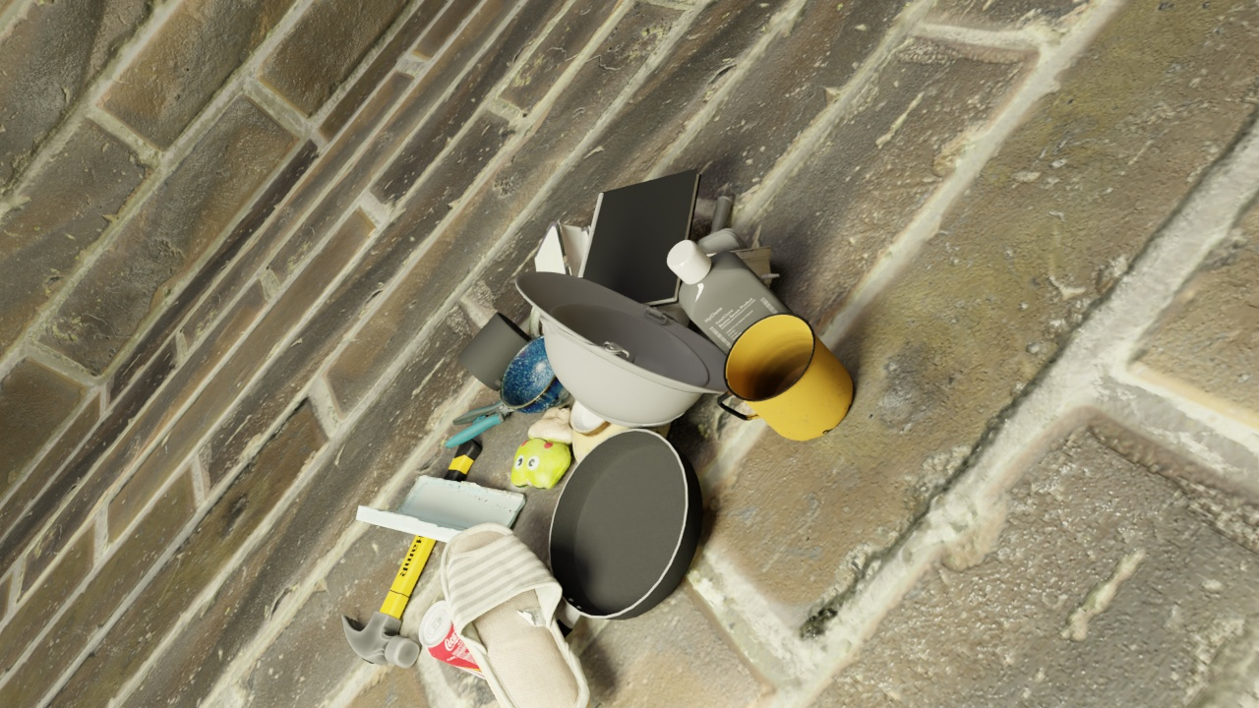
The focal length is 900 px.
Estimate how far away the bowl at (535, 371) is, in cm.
121.1
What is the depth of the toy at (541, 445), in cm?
114.7
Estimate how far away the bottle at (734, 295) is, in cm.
97.0
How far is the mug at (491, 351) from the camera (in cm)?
130.4
